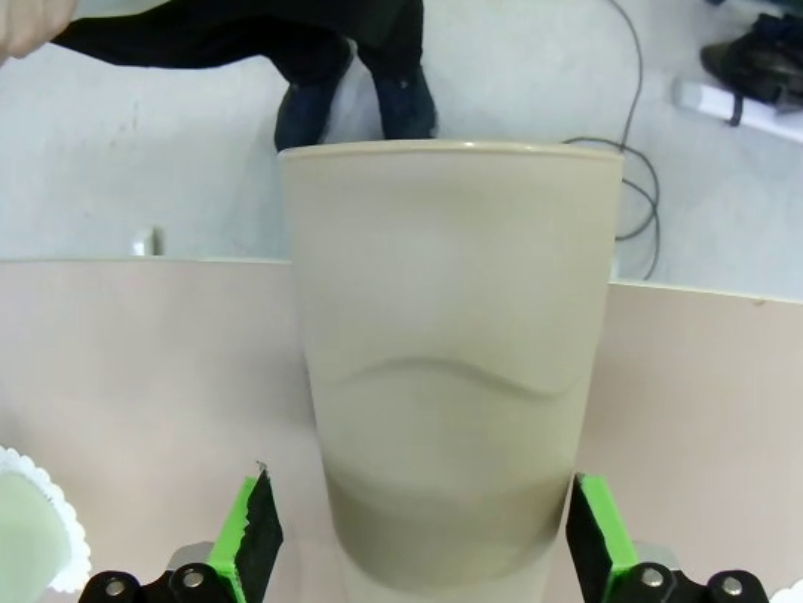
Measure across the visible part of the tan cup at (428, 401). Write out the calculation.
True size ≈ 6.7 cm
Edge pixels: (312, 399), (586, 404)
Apparent size = sqrt((586 - 312)^2 + (404 - 399)^2) = 274 px
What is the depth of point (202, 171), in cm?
108.5
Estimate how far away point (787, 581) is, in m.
0.197
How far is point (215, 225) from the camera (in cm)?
111.1
